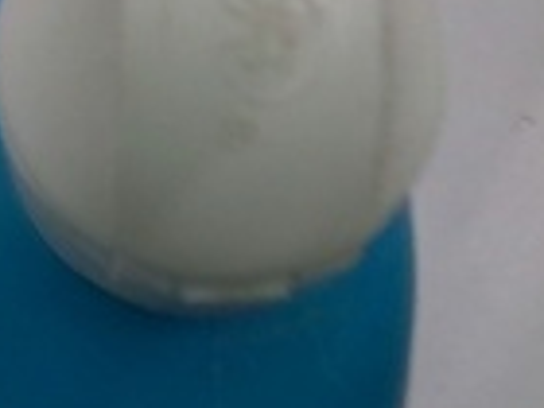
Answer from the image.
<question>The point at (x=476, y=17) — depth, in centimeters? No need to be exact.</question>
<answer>30 centimeters</answer>
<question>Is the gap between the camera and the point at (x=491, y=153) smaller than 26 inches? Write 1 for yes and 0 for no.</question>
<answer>1</answer>
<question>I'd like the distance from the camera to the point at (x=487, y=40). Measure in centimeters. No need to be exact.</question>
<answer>30 centimeters</answer>
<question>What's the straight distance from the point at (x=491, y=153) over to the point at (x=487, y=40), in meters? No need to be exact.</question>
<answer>0.04 meters</answer>
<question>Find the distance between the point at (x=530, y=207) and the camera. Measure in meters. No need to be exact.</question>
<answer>0.29 meters</answer>
